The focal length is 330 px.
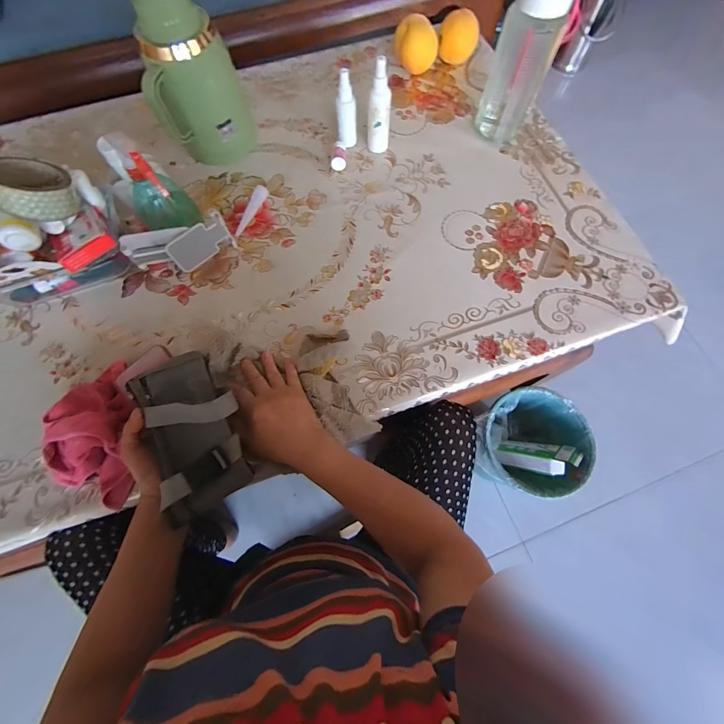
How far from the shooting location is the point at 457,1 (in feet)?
4.052

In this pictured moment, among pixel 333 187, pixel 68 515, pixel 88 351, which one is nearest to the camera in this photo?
pixel 68 515

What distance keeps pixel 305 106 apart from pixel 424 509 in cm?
78.0

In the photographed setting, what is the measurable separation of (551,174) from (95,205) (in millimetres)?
762

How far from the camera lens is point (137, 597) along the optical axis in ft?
1.200

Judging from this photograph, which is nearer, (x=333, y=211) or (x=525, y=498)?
(x=333, y=211)

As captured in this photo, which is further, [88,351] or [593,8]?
[593,8]

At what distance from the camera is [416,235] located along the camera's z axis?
1.833 ft

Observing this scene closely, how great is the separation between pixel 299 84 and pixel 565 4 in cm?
49.2

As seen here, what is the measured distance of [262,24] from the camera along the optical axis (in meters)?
1.134

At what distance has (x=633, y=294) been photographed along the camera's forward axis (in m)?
0.515

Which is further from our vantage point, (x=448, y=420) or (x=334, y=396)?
(x=448, y=420)

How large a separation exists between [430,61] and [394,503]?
845 millimetres

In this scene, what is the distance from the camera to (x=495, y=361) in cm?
48.1

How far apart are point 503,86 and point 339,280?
444 millimetres

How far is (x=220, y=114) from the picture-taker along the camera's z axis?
0.567 metres

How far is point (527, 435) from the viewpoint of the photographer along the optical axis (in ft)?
2.801

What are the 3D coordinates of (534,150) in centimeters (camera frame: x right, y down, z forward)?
(32.4, -39.6, 61.4)

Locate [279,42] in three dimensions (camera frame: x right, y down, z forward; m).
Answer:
(-0.290, -1.123, 1.149)

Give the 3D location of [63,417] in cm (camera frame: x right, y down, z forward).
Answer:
(-37.2, 6.9, 40.9)

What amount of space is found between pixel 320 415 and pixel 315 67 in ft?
2.500

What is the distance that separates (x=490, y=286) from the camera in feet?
1.719

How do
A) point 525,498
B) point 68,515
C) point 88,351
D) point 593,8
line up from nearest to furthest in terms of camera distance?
point 68,515 < point 88,351 < point 525,498 < point 593,8
